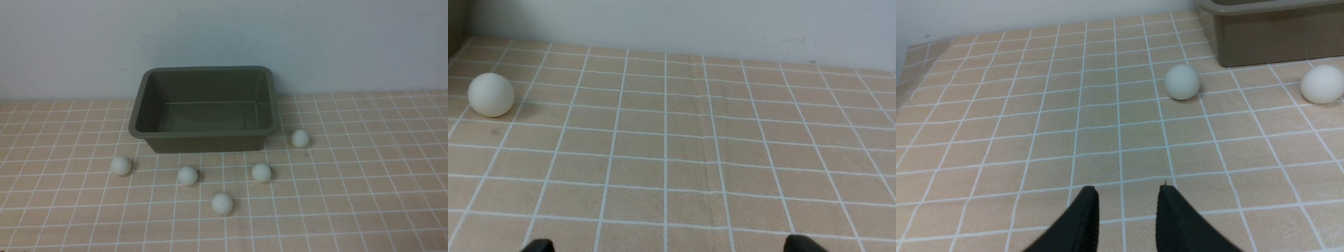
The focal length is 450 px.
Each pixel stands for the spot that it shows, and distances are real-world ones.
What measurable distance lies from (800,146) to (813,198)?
73 mm

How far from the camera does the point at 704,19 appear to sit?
56.3cm

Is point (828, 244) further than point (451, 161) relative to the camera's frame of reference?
No

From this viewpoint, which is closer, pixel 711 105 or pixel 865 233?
pixel 865 233

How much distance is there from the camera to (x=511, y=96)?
419mm

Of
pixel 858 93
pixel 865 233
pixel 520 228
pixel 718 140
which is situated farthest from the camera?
pixel 858 93

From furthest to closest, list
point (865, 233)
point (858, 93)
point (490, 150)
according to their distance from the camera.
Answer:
1. point (858, 93)
2. point (490, 150)
3. point (865, 233)

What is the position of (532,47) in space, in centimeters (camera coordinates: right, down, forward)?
(-17.1, -9.5, 55.7)

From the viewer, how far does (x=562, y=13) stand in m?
0.559

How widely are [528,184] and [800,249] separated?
28.6 cm

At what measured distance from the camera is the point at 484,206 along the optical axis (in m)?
0.328

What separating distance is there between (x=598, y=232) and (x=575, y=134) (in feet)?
0.405

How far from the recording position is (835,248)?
33.0 centimetres

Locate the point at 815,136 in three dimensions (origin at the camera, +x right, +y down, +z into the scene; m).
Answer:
(0.141, 0.011, 0.452)

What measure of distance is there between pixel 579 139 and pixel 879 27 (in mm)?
391

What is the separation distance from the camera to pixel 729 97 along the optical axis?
0.502 metres

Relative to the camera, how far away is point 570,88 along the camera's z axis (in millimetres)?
484

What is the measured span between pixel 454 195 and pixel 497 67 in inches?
8.17

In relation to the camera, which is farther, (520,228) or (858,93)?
(858,93)

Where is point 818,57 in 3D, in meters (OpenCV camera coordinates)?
(0.184, -0.086, 0.590)

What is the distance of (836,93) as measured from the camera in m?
0.533

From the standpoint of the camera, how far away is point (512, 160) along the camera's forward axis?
14.76 inches

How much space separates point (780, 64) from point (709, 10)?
4.47 inches
